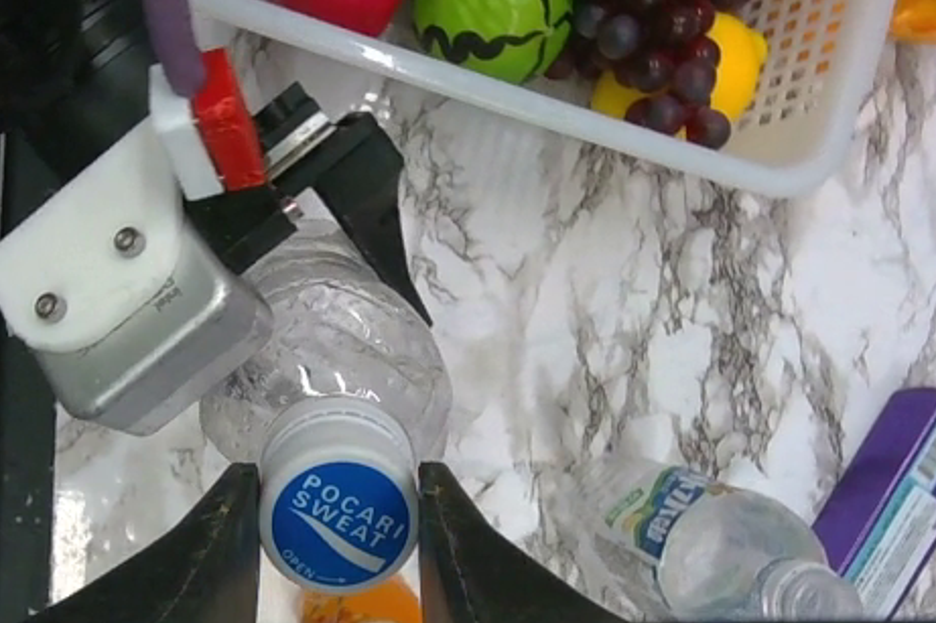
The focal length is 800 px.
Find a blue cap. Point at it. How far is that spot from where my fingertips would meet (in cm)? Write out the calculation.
Where the fingertips would meet: pixel (342, 479), depth ≈ 14.9 cm
Blue cap: pixel (340, 514), depth ≈ 13.5 cm
Forward = object depth − fingertip depth = 13.5 − 14.9 = -1.4 cm
Right of the fingertips ≈ 0.0 cm
Down from the fingertips ≈ 0.4 cm
Straight-line distance = √(forward² + right² + down²) = √((-1.4)² + 0.0² + 0.4²) = 1.5 cm
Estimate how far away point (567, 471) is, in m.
0.47
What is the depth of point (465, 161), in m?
0.46
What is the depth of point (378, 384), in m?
0.17
